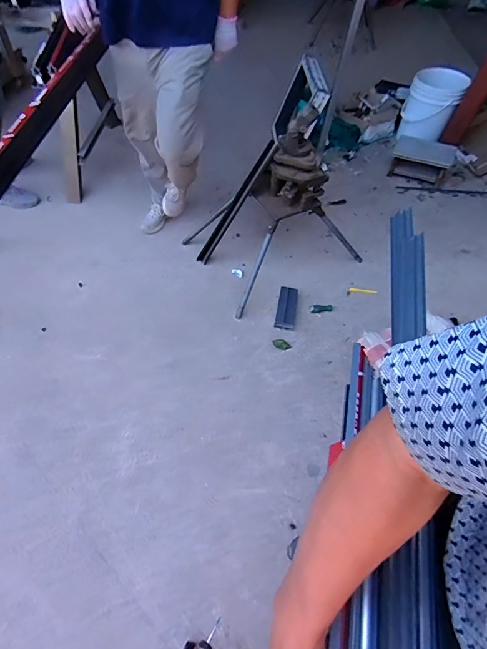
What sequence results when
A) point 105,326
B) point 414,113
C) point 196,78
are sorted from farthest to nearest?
point 414,113 > point 105,326 > point 196,78

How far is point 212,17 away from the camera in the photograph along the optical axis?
1.15 meters

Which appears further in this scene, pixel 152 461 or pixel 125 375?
pixel 125 375

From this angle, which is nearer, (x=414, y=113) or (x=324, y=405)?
(x=324, y=405)

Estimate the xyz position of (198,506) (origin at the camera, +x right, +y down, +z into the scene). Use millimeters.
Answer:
(-149, 573, 1219)

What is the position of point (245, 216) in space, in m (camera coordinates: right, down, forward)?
(0.000, -0.525, 1.832)

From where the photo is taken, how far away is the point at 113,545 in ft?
3.74

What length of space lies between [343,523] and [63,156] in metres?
2.13

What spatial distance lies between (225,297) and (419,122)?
1.67 metres

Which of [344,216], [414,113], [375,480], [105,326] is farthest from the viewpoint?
[414,113]

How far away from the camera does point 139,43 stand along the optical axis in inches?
44.84

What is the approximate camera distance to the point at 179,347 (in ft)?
4.94

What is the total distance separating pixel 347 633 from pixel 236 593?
0.85 meters

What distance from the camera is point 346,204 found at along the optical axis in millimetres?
2109

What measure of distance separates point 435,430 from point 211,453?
114.9 cm

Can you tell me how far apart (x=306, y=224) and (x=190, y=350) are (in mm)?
906

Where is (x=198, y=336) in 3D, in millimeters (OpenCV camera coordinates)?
(-188, 48, 1544)

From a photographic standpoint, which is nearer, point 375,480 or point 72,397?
point 375,480

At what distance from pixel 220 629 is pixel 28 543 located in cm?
60.4

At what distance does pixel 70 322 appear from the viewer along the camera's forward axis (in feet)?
5.08

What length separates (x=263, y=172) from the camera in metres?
1.48

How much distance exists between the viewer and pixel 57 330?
4.996 ft

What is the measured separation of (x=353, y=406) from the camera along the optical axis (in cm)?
56.0
